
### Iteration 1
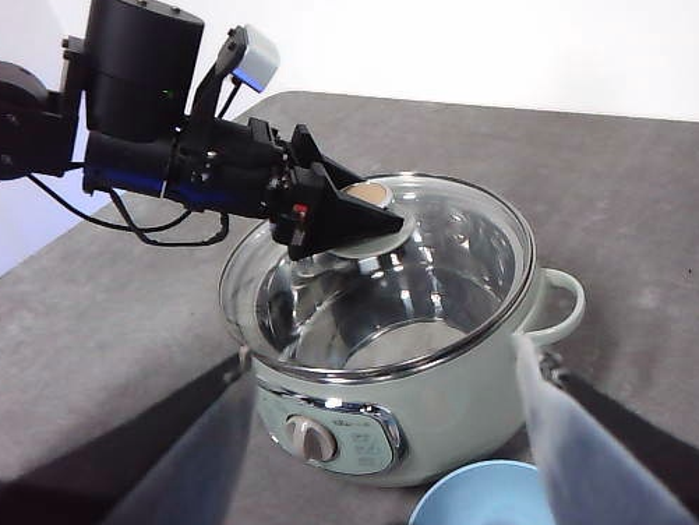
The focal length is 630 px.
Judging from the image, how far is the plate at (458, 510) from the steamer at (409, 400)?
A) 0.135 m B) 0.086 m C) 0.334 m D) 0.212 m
B) 0.086 m
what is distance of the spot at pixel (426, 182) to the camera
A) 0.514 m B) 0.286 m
A) 0.514 m
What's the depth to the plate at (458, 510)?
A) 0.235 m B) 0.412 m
B) 0.412 m

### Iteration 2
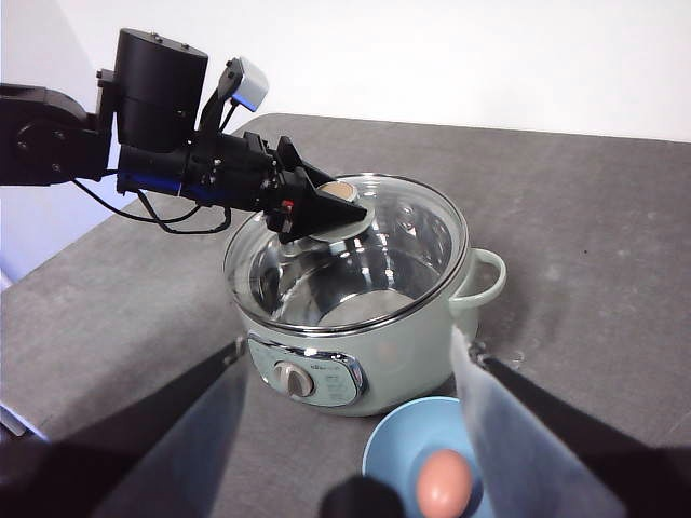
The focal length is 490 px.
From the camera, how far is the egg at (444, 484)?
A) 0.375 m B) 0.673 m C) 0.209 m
A) 0.375 m

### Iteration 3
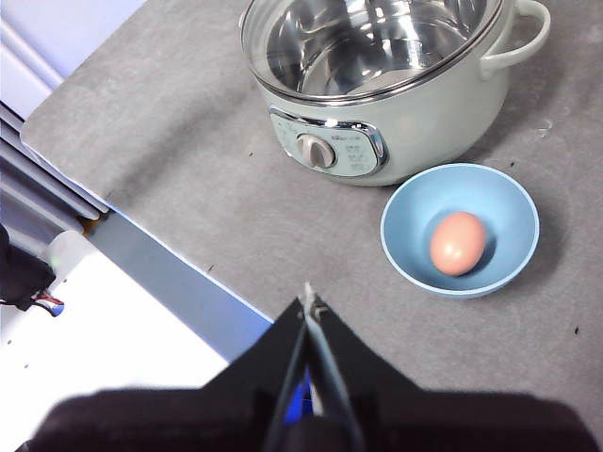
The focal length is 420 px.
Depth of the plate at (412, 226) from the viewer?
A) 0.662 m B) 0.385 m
B) 0.385 m
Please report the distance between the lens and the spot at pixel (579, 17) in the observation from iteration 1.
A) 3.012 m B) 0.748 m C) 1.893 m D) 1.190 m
B) 0.748 m
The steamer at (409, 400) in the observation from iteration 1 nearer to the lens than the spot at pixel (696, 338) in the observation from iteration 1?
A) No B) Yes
B) Yes
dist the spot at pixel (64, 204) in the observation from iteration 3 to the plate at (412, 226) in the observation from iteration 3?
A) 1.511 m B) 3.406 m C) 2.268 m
A) 1.511 m
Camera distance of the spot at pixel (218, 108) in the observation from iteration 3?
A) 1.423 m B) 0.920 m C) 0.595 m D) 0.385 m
C) 0.595 m
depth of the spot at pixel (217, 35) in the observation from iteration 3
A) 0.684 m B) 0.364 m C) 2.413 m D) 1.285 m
A) 0.684 m
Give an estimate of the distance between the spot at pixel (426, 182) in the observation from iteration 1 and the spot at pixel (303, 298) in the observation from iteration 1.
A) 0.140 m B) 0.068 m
A) 0.140 m
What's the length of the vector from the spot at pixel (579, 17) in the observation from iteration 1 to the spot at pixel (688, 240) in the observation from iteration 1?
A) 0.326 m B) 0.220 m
A) 0.326 m
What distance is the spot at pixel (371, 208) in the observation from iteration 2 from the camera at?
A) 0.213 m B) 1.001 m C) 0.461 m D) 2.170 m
C) 0.461 m
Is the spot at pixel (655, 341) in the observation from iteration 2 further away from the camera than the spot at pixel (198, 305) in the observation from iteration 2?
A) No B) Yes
A) No
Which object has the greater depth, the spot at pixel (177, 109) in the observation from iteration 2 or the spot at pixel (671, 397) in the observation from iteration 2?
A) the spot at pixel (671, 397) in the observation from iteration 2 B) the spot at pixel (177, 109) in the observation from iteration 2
A) the spot at pixel (671, 397) in the observation from iteration 2
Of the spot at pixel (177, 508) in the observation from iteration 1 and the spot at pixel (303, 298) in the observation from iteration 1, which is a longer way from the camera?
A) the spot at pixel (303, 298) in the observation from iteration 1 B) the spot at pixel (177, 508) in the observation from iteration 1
A) the spot at pixel (303, 298) in the observation from iteration 1
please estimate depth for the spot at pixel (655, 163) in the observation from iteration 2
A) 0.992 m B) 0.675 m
B) 0.675 m
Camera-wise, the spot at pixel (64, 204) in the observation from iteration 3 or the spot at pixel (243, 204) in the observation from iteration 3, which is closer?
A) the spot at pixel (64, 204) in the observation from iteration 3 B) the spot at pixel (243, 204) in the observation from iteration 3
B) the spot at pixel (243, 204) in the observation from iteration 3
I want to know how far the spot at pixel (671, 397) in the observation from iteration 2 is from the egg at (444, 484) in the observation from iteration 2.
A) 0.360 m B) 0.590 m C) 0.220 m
C) 0.220 m
